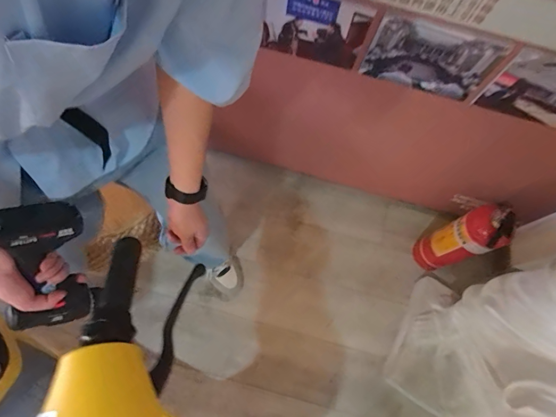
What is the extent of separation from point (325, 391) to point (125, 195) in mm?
868

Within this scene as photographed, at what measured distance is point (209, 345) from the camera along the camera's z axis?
1210mm

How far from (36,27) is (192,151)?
0.293 meters

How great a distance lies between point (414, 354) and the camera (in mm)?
1156

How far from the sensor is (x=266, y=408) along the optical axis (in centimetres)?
114.0

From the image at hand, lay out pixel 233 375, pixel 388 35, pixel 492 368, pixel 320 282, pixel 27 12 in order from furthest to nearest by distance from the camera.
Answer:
1. pixel 320 282
2. pixel 233 375
3. pixel 492 368
4. pixel 388 35
5. pixel 27 12

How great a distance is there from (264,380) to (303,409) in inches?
6.04

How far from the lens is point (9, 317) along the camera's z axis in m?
0.535

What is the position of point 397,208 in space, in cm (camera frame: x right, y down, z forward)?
(47.7, -0.1, 146.4)

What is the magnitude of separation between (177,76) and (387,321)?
1083 millimetres

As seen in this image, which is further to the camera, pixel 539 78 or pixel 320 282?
pixel 320 282

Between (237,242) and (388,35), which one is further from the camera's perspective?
(237,242)

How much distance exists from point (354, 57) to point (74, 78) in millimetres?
664

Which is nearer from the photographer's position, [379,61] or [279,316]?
[379,61]

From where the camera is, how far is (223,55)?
39.4 cm

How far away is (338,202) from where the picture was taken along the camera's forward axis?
1.443 metres

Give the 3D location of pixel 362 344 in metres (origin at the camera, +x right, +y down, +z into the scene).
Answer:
(0.280, 0.456, 1.218)

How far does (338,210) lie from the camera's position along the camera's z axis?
1.432m

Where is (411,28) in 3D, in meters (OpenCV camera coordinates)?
(0.262, -0.353, 0.717)

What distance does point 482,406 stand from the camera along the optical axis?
1.106 meters

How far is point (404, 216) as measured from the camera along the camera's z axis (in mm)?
1444

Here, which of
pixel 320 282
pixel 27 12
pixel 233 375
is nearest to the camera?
pixel 27 12

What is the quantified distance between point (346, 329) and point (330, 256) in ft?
0.875
